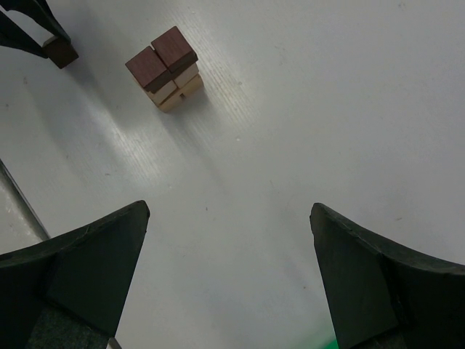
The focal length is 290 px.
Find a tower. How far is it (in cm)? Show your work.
Position in the image: (165, 67)
Endpoints: (144, 89), (194, 51)
Size in the image = sqrt((194 - 144)^2 + (89 - 51)^2) = 63 px
Physical size ≈ 6.0 cm
Distance from the camera = focal length * physical size / size in the image = 290 * 6.0 / 63 = 27.6 cm
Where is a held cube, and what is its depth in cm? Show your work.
Position in the image: (62, 53)
Endpoints: (50, 58), (69, 43)
Size in the image = sqrt((69 - 50)^2 + (58 - 43)^2) = 24 px
Physical size ≈ 3.1 cm
Distance from the camera = focal length * physical size / size in the image = 290 * 3.1 / 24 = 37.5 cm
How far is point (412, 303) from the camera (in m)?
0.062
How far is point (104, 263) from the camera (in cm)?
10.4
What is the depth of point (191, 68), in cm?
30.4
